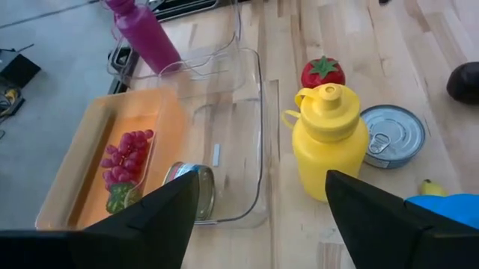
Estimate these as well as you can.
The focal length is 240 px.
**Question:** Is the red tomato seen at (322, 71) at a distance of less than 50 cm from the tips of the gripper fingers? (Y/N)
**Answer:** Y

